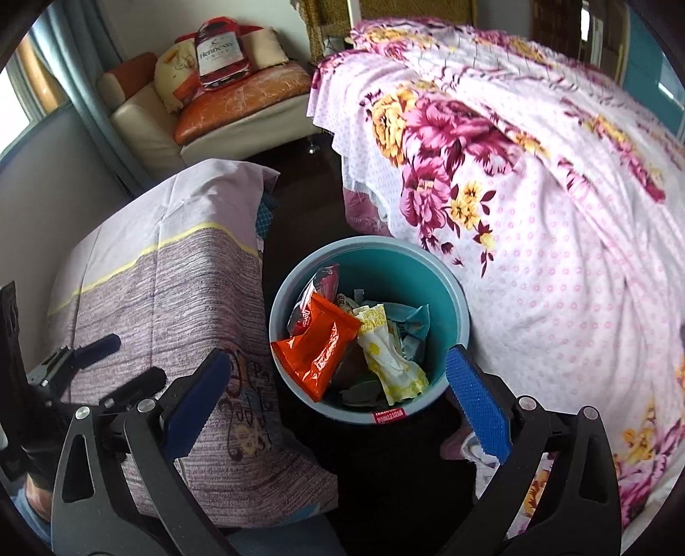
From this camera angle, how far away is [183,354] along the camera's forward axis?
24.6 centimetres

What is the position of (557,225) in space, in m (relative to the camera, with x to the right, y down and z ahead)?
(0.192, -0.045, 0.168)

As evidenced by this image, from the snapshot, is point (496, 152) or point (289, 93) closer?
point (496, 152)

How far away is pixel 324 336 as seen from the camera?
0.875ft

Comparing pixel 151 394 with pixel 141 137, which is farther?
pixel 141 137

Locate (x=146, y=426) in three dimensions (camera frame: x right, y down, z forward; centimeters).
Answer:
(-5.5, 4.4, 5.2)

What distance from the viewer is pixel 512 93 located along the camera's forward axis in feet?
0.78

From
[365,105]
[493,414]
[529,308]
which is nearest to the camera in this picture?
[493,414]

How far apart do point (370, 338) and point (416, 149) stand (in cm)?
23.5

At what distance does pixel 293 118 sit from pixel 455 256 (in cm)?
101.2

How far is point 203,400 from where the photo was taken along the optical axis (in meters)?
0.08

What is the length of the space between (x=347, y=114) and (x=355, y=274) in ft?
1.01

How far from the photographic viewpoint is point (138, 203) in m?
0.43

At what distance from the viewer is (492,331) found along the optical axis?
23.6 cm

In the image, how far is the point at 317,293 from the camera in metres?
0.29

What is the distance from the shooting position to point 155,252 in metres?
0.33

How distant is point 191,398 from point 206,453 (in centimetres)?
19.1
